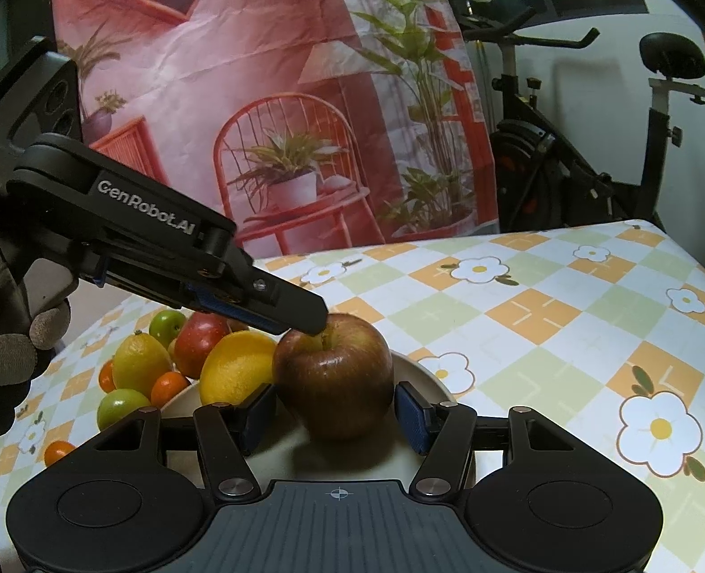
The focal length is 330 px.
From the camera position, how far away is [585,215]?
89.1 cm

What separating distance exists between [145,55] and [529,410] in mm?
1049

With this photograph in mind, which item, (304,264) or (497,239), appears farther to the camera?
(304,264)

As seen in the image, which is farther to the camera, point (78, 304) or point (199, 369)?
point (78, 304)

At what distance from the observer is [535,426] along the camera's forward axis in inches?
2.94

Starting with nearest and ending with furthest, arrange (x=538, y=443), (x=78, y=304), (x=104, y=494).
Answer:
(x=104, y=494), (x=538, y=443), (x=78, y=304)

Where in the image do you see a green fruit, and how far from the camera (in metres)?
(115, 407), 0.178 metres

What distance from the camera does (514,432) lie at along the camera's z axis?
7.1 centimetres

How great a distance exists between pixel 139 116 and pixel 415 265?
2.735 feet

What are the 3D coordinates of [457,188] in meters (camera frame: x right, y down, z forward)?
(0.361, -0.337, 1.079)

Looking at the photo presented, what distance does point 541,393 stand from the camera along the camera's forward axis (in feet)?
0.514

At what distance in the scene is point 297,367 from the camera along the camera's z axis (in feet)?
0.426

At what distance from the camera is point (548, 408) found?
0.481ft

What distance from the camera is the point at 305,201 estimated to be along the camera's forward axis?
92.9 centimetres

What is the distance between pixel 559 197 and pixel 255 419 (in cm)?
119.5

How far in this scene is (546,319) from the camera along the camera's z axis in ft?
0.687

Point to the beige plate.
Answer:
(411, 374)

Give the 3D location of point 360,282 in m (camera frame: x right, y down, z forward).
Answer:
(0.008, -0.004, 0.344)

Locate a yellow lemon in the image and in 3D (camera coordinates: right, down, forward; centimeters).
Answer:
[237, 367], at (-6.2, 4.3, 16.9)

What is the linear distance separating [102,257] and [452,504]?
0.148 m
